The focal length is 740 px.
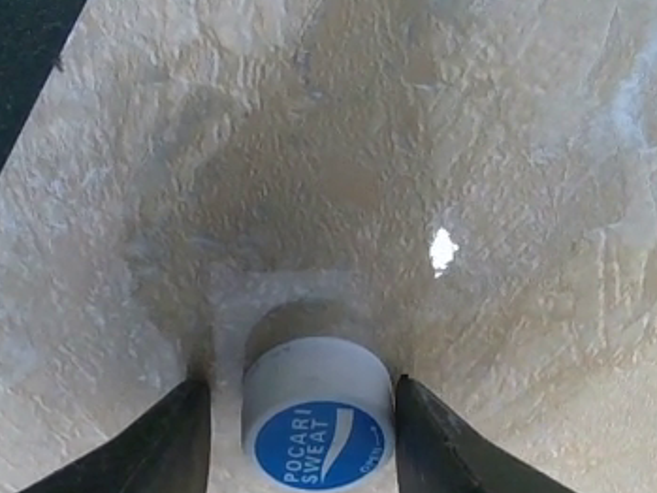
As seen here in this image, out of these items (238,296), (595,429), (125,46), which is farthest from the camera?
(595,429)

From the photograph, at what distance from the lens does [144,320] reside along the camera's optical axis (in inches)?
5.40

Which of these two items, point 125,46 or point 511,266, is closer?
point 125,46

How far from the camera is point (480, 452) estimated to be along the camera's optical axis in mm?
101

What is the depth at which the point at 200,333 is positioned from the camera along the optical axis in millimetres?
140

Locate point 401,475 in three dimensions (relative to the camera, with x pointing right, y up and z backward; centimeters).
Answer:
(1.2, -3.8, -12.2)

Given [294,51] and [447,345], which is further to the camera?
[447,345]

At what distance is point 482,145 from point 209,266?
0.051 m

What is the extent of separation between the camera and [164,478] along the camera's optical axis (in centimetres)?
9.7

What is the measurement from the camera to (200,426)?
0.128m

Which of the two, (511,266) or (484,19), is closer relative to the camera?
(484,19)

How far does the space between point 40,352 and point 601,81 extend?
0.362ft

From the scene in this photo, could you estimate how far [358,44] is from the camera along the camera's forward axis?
0.113 metres

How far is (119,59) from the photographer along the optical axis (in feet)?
0.365

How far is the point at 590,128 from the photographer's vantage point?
4.83 inches

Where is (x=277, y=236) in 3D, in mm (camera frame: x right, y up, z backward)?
(-9, 2, -130)

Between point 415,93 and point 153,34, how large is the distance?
0.040 metres

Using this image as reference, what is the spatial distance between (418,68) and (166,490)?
72 millimetres

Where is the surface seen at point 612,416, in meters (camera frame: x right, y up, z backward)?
(0.062, -0.037, -0.160)

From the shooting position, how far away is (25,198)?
122 millimetres

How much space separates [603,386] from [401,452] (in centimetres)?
5.6

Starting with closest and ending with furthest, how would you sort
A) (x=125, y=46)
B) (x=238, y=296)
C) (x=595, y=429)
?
(x=125, y=46), (x=238, y=296), (x=595, y=429)

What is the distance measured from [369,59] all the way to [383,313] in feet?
0.159
